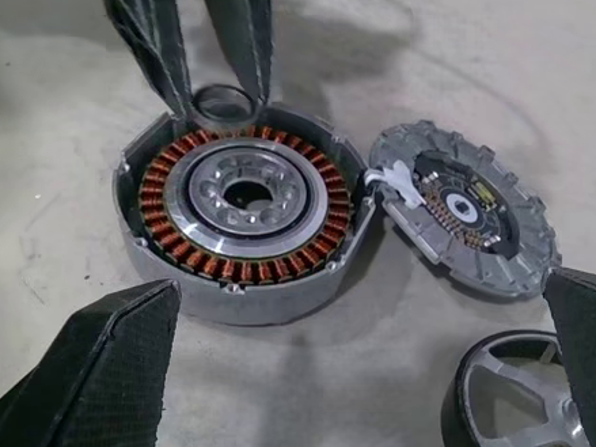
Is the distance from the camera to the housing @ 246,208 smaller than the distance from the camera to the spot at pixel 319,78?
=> Yes
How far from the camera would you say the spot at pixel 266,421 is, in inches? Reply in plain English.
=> The camera sees the spot at pixel 266,421 at a depth of 6.7 inches.
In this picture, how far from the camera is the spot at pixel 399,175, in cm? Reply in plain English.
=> The depth of the spot at pixel 399,175 is 21.1 centimetres.
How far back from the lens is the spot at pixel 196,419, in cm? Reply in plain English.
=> From the lens, the spot at pixel 196,419 is about 16.9 centimetres away.
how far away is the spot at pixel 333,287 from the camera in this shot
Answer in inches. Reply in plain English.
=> The camera sees the spot at pixel 333,287 at a depth of 7.6 inches.
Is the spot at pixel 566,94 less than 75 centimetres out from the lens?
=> Yes
